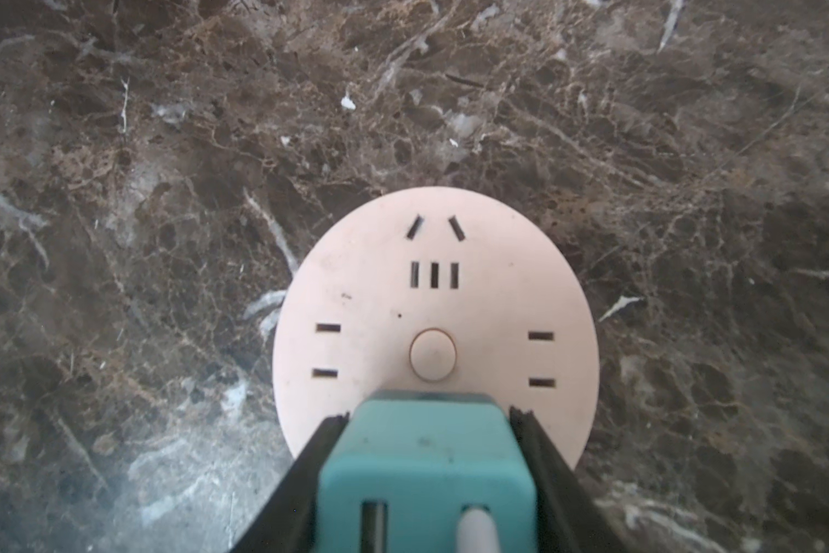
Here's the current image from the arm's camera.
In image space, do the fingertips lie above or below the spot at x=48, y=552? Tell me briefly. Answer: In the picture, the fingertips are above the spot at x=48, y=552.
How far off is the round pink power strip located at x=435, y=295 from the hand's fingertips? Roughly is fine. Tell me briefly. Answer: It's 4 cm.
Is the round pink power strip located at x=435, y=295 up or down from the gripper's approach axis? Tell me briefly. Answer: It's up.
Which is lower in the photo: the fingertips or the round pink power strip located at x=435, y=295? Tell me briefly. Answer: The fingertips are lower in the photo.
